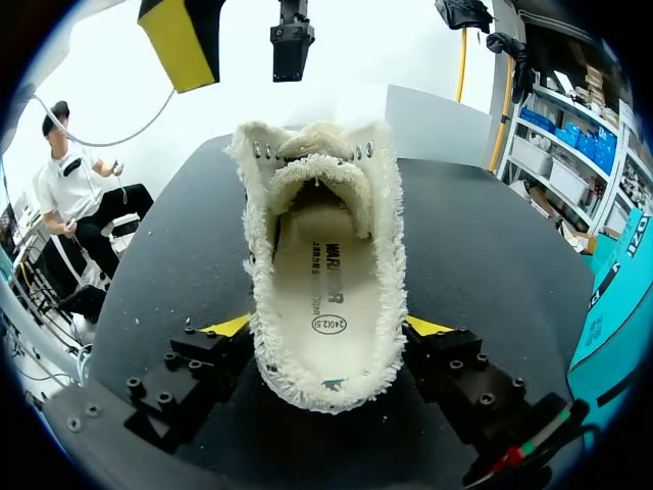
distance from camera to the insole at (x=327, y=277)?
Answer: 122 mm
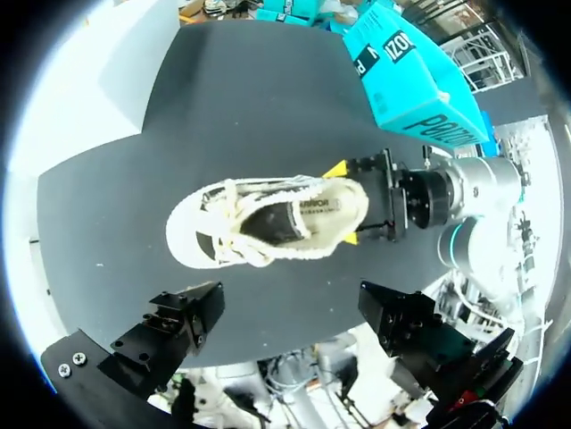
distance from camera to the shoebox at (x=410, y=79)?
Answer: 198 mm
